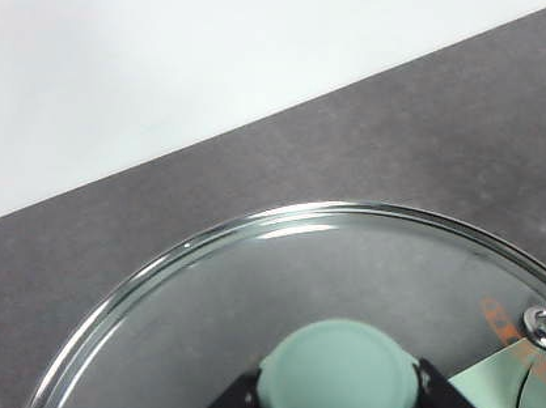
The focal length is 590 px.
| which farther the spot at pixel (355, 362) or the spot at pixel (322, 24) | The spot at pixel (322, 24). |
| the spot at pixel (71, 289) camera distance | 0.531 m. |
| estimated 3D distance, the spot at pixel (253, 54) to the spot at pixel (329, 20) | 0.088 m. |
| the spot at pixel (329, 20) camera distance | 0.621 m. |
